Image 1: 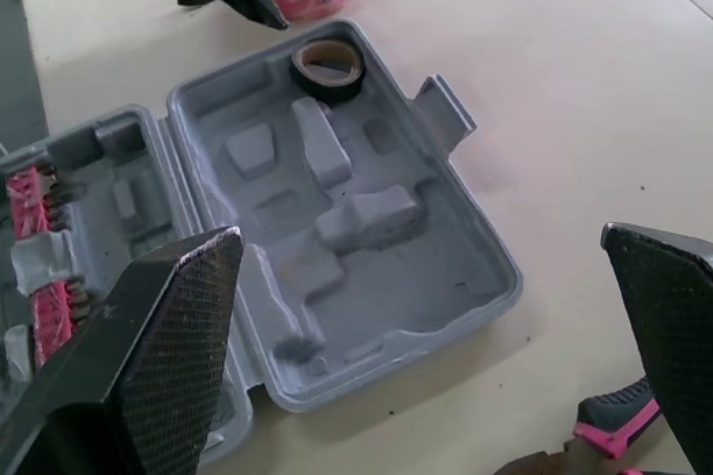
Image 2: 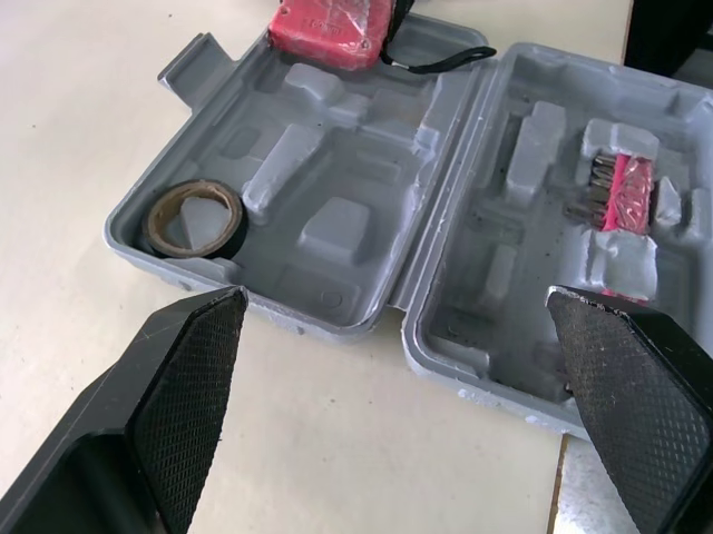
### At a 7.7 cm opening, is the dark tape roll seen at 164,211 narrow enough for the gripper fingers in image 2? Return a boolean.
true

